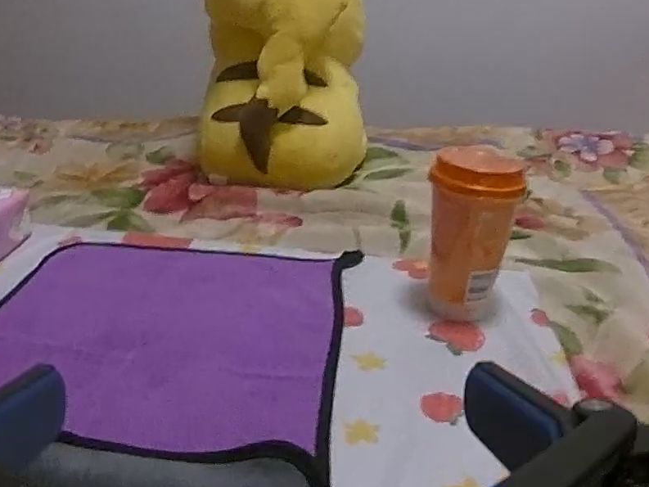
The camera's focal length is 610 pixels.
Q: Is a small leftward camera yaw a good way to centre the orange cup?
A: No
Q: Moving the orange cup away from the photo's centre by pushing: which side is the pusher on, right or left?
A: Left
